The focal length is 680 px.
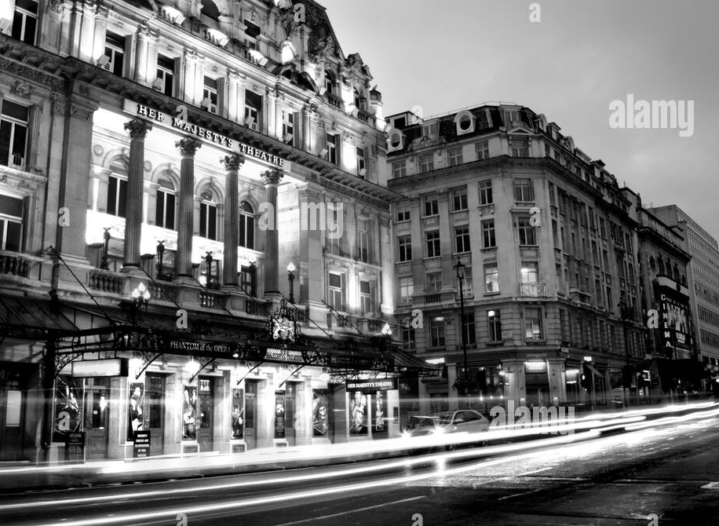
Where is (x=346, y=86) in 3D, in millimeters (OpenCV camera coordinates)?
(-889, -11703, 45142)

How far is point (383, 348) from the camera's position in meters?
40.4

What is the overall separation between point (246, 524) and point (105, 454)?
17.3 m

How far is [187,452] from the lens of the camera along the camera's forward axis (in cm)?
2965

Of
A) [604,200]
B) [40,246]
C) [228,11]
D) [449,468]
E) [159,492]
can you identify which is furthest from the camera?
[604,200]

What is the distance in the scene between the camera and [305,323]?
119 feet

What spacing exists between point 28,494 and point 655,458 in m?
18.1

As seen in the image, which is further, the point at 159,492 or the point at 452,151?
the point at 452,151

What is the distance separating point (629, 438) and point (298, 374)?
16416 millimetres

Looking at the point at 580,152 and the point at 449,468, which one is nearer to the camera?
the point at 449,468

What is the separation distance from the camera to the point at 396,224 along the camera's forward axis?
67780 millimetres

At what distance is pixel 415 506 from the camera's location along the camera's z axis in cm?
1264

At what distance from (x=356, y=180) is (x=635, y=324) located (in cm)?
5350

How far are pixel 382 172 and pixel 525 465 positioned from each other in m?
28.4

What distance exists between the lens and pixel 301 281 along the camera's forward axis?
3735cm

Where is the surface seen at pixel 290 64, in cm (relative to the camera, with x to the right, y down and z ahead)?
(-397, -1130, 3848)

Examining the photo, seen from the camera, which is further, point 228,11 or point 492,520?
point 228,11

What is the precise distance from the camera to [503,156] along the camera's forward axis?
201 feet

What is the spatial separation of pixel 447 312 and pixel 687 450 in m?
37.7

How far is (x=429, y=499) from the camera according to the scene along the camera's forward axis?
1357 cm

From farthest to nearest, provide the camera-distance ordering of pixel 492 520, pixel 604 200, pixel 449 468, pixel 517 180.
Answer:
pixel 604 200 > pixel 517 180 > pixel 449 468 > pixel 492 520

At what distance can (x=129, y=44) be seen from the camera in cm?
3022

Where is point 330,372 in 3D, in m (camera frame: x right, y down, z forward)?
(-1.60, 5.99, 37.33)
